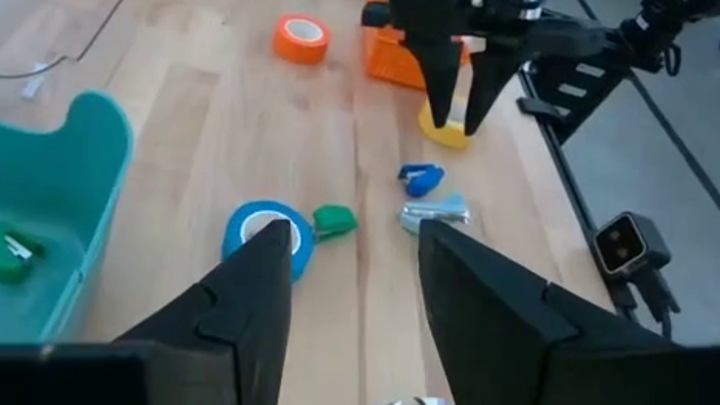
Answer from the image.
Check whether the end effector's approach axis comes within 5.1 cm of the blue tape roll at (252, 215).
no
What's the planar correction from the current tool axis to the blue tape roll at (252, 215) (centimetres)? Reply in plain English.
The alignment correction needed for the blue tape roll at (252, 215) in the tool frame is 4.9 cm left and 11.0 cm down.
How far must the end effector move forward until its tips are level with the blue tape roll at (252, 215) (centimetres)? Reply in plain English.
The along-axis distance from the fingertips to the blue tape roll at (252, 215) works out to 21.9 cm.
